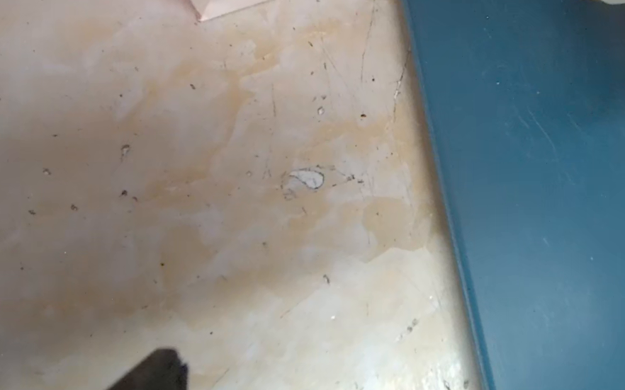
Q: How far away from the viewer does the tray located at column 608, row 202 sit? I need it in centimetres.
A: 25.1 centimetres
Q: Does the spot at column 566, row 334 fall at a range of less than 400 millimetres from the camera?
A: yes
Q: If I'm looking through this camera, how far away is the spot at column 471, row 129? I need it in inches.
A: 9.8 inches
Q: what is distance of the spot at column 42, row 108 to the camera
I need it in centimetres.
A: 24.3 centimetres
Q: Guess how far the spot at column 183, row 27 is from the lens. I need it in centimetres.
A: 24.8 centimetres
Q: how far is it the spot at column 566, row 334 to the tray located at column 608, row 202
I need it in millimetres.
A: 73 millimetres
